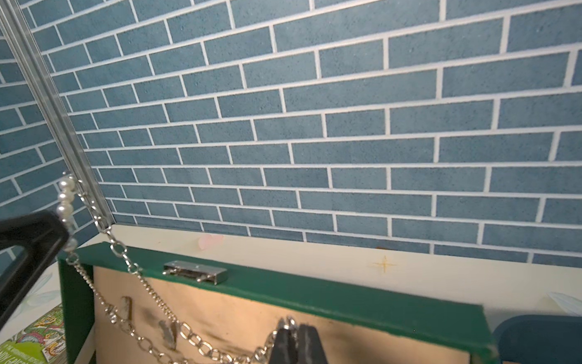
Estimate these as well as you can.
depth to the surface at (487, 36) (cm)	31.8
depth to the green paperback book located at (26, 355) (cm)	33.5
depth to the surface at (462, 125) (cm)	36.4
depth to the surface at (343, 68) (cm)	39.1
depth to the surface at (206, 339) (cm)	15.0
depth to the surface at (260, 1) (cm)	39.4
